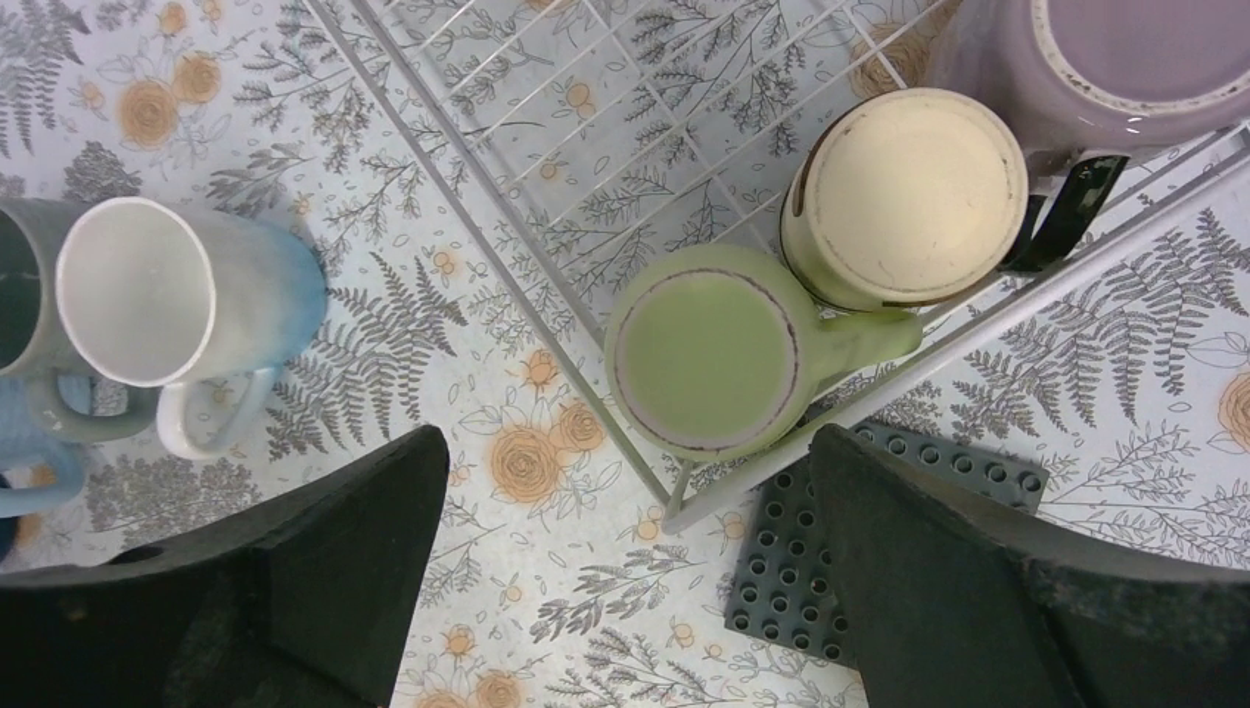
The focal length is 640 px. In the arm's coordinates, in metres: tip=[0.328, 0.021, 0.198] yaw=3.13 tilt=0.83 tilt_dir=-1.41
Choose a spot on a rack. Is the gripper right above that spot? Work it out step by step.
Rack: at (613, 118)
Spot straight below the gripper: (656, 412)
Offset right in the picture ~ -0.045 m
Offset up in the picture ~ 0.134 m
Picture right, in the arm's axes = (cos(yaw), sin(yaw)) = (cos(3.13), sin(3.13)) = (-1.000, 0.012)
Picture up, in the arm's axes = (-sin(yaw), cos(yaw)) = (-0.012, -1.000)
Move = offset right * picture right + offset up * picture up = -0.045 * (-1.000, 0.012) + 0.134 * (-0.012, -1.000) = (0.043, -0.135) m
Target = tip + move = (0.328, 0.021) + (0.043, -0.135) = (0.371, -0.114) m
Distance to move = sqrt(0.043**2 + (-0.135)**2) = 0.142 m
Lined up (within 0.02 m)? 0.142 >= 0.02, so no
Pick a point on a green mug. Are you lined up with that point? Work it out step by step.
Green mug: at (723, 347)
Spot straight below the gripper: (656, 412)
Offset right in the picture ~ 0.020 m
Offset up in the picture ~ 0.020 m
Picture right, in the arm's axes = (cos(yaw), sin(yaw)) = (cos(3.13), sin(3.13)) = (-1.000, 0.012)
Picture up, in the arm's axes = (-sin(yaw), cos(yaw)) = (-0.012, -1.000)
Move = offset right * picture right + offset up * picture up = 0.020 * (-1.000, 0.012) + 0.020 * (-0.012, -1.000) = (-0.020, -0.020) m
Target = tip + move = (0.328, 0.021) + (-0.020, -0.020) = (0.308, 0.001) m
Distance to move = sqrt((-0.020)**2 + (-0.020)**2) = 0.028 m
Lined up (within 0.02 m)? 0.028 >= 0.02, so no
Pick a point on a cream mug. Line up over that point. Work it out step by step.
Cream mug: at (908, 191)
Spot straight below the gripper: (656, 412)
Offset right in the picture ~ 0.074 m
Offset up in the picture ~ 0.067 m
Picture right, in the arm's axes = (cos(yaw), sin(yaw)) = (cos(3.13), sin(3.13)) = (-1.000, 0.012)
Picture up, in the arm's axes = (-sin(yaw), cos(yaw)) = (-0.012, -1.000)
Move = offset right * picture right + offset up * picture up = 0.074 * (-1.000, 0.012) + 0.067 * (-0.012, -1.000) = (-0.075, -0.066) m
Target = tip + move = (0.328, 0.021) + (-0.075, -0.066) = (0.253, -0.045) m
Distance to move = sqrt((-0.075)**2 + (-0.066)**2) = 0.100 m
Lined up already (within 0.02 m)? 0.100 >= 0.02, so no
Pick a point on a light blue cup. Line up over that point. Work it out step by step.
Light blue cup: at (28, 446)
Spot straight below the gripper: (656, 412)
Offset right in the picture ~ -0.396 m
Offset up in the picture ~ -0.045 m
Picture right, in the arm's axes = (cos(yaw), sin(yaw)) = (cos(3.13), sin(3.13)) = (-1.000, 0.012)
Picture up, in the arm's axes = (-sin(yaw), cos(yaw)) = (-0.012, -1.000)
Move = offset right * picture right + offset up * picture up = -0.396 * (-1.000, 0.012) + (-0.045) * (-0.012, -1.000) = (0.397, 0.040) m
Target = tip + move = (0.328, 0.021) + (0.397, 0.040) = (0.725, 0.061) m
Distance to move = sqrt(0.397**2 + 0.040**2) = 0.399 m
Lined up already (within 0.02 m)? 0.399 >= 0.02, so no
